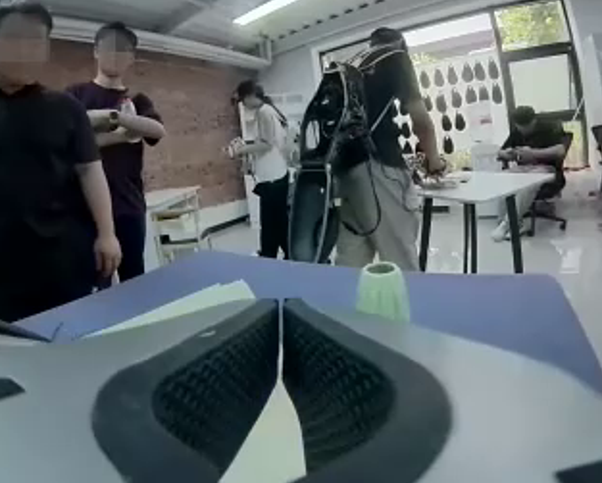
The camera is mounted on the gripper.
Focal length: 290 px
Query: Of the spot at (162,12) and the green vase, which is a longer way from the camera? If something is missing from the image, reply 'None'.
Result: The spot at (162,12).
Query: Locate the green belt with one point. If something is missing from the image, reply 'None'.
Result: None
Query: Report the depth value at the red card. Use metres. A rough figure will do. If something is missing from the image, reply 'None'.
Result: None
